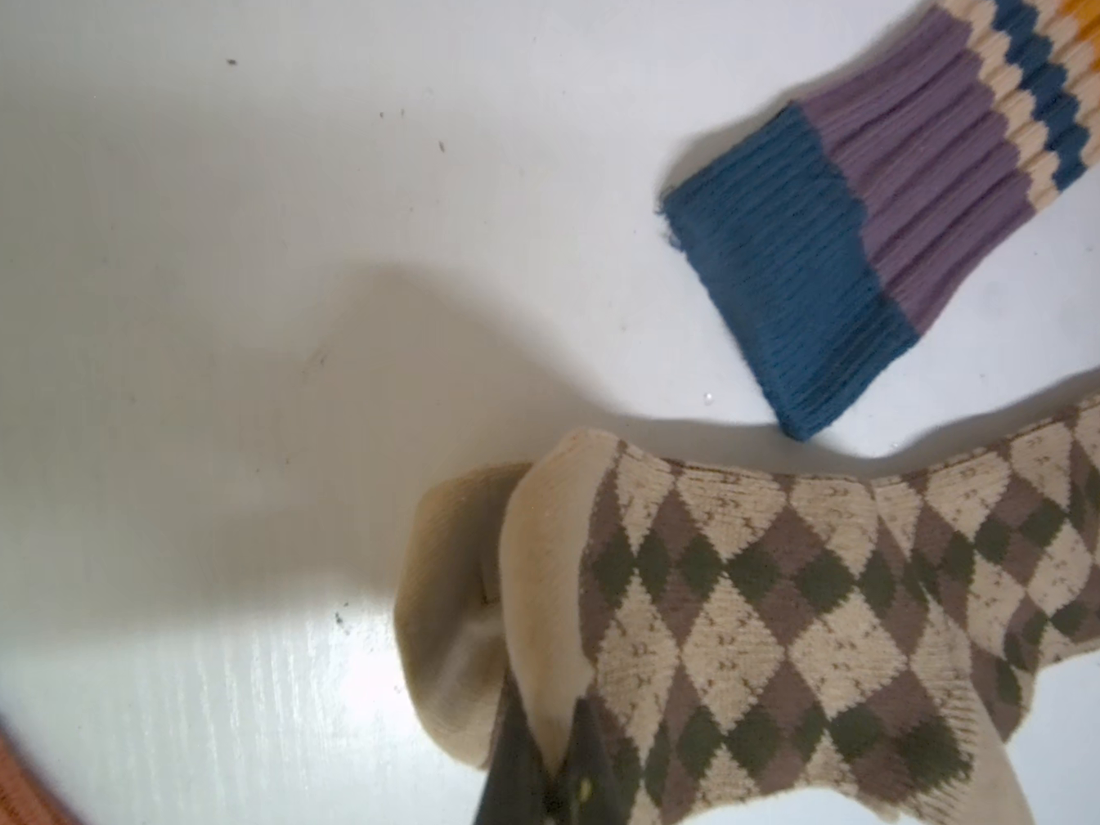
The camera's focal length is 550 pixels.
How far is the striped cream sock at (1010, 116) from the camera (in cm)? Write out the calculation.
Real size ≈ 6.6 cm
Edge pixels: (925, 9), (1067, 188)
Size in pixels = sqrt((1067 - 925)^2 + (188 - 9)^2) = 228 px
Distance from the camera = focal length * real size / size in pixels = 550 * 6.6 / 228 = 15.9 cm
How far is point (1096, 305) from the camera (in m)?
0.176
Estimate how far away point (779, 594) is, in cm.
14.8
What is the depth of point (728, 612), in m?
0.145
